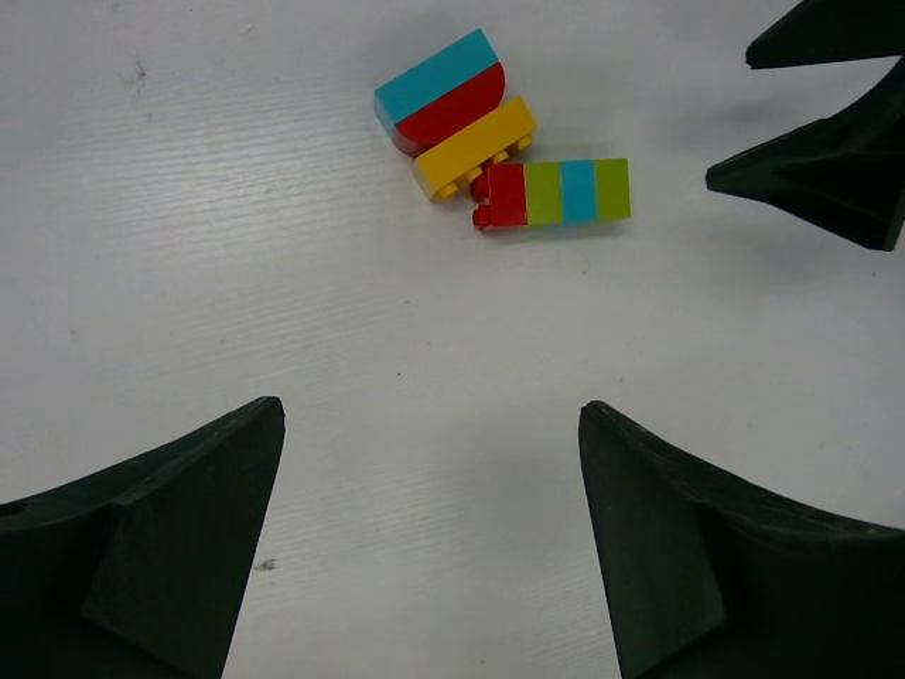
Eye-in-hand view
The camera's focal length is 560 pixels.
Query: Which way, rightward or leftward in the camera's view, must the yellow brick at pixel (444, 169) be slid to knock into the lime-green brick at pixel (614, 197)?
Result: rightward
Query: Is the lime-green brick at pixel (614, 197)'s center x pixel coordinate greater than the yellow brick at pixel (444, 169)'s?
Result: yes
